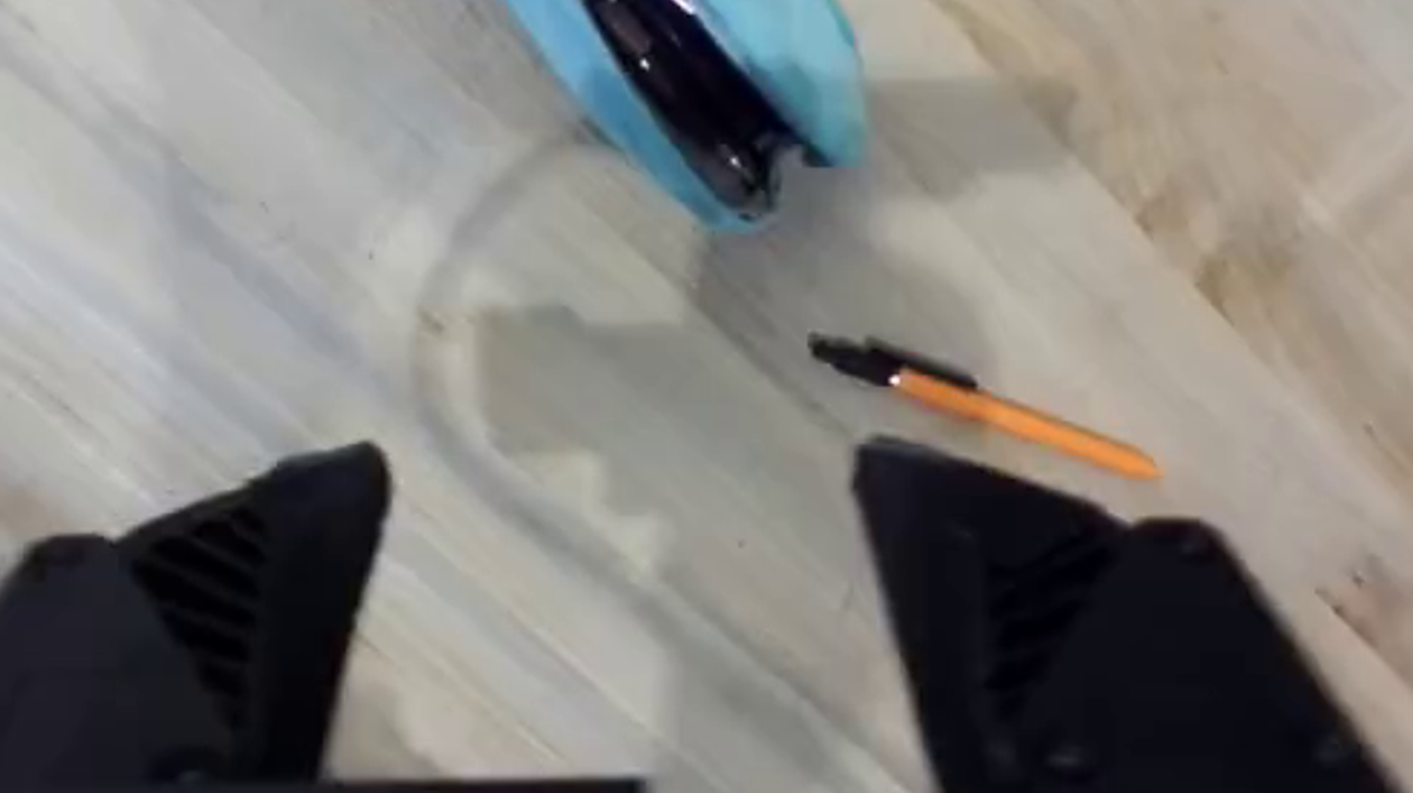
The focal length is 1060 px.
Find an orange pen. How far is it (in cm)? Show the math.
Location: (872, 361)
Edge pixels: (811, 338), (1157, 468)
Size in the image = √((1157 - 811)² + (468 - 338)²) = 370 px
True size ≈ 14.6 cm
Depth = focal length × true size / size in the image = 1060 × 14.6 / 370 = 41.8 cm
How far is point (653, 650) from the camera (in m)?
0.446
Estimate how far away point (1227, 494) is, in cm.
42.0
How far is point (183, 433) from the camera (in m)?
0.425
